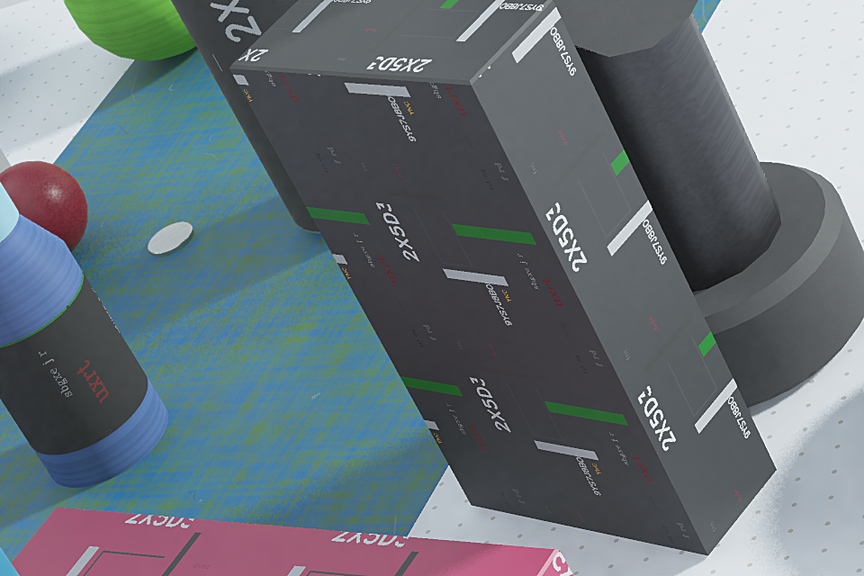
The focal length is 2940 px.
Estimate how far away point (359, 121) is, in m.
0.773
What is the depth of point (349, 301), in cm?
100.3
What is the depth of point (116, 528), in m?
0.883
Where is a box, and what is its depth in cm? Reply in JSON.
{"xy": [509, 262], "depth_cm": 77.4}
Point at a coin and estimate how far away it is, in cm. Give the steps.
Pixel: (170, 239)
Edge pixels: (148, 250), (192, 228)
Size in the image = sqrt((192 - 148)^2 + (250 - 228)^2) = 49 px
Real size: about 1.8 cm
Depth = focal length * real size / size in the image = 2940 * 1.8 / 49 = 108.0 cm
